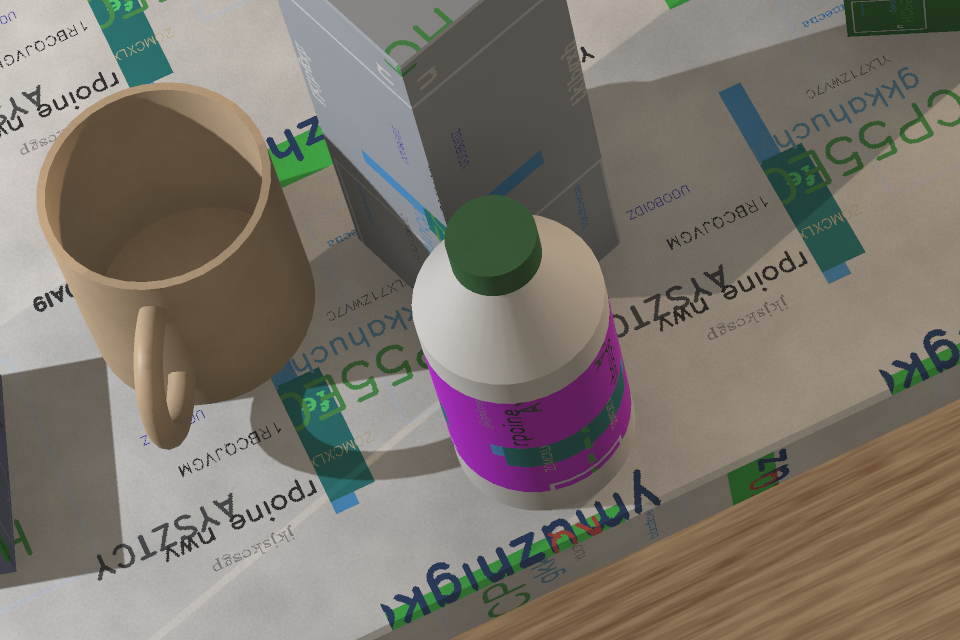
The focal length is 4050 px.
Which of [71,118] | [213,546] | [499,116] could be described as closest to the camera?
[499,116]

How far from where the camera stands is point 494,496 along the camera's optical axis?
140.2cm

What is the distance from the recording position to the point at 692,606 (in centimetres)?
236.1

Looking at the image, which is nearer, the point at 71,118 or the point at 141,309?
the point at 141,309

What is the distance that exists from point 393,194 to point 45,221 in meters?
0.119

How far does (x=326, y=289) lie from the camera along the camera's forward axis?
1454 mm

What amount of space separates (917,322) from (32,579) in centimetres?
32.2

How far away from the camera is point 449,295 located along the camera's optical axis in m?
1.313

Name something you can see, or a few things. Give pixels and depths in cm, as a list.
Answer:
- mug (166, 219): 147.2 cm

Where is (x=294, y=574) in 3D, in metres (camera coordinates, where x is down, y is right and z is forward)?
(0.088, -0.064, 1.402)

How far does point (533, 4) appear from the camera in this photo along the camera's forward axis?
4.239ft

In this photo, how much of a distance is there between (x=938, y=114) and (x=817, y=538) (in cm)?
94.0

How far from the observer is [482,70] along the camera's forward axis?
1.297 metres

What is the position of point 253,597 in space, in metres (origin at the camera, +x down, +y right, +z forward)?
(0.096, -0.078, 1.400)

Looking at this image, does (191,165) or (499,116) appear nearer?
(499,116)

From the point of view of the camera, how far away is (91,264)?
1449 millimetres

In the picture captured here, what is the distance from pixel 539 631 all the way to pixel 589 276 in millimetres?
1061

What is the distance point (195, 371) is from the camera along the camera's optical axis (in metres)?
1.416
